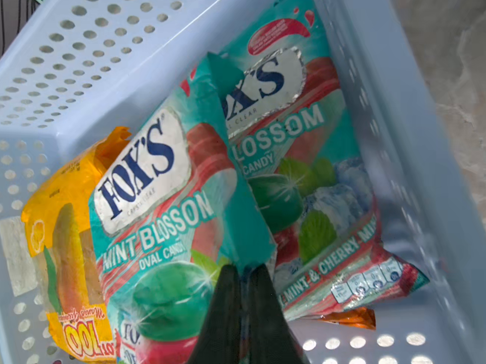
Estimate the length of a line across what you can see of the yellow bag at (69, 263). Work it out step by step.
True size ≈ 15.6 cm
Opposite edges: (64, 350), (76, 157)
Apparent size = √((76 − 64)² + (350 − 157)²) = 193 px
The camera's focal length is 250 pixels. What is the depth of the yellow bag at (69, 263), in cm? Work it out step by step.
Distance from the camera = focal length × true size ÷ apparent size = 250 × 15.6 ÷ 193 = 20.2 cm
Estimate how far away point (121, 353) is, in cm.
12.9
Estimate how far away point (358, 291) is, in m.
0.125
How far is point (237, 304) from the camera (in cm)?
7.5
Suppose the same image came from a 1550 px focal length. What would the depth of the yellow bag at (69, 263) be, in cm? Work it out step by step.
Distance from the camera = focal length × true size ÷ apparent size = 1550 × 15.6 ÷ 193 = 125.3 cm
